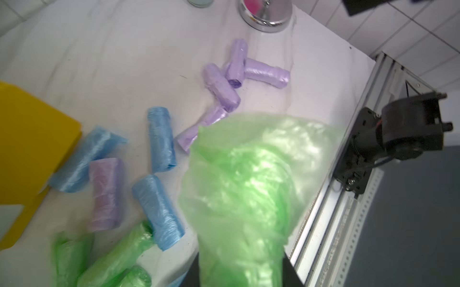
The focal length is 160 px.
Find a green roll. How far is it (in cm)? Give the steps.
Pixel: (112, 264)
Edges: (110, 251), (126, 270)
Size in the image = √((126 − 110)² + (270 − 251)²) = 25 px
Actual size ≈ 3.5 cm
Depth = focal length × actual size ÷ size in the image = 160 × 3.5 ÷ 25 = 22.4 cm
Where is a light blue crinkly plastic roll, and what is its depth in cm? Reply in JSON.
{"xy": [69, 179], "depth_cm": 25.1}
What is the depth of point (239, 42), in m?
0.349
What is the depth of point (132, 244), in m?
0.233
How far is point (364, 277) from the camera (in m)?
0.300
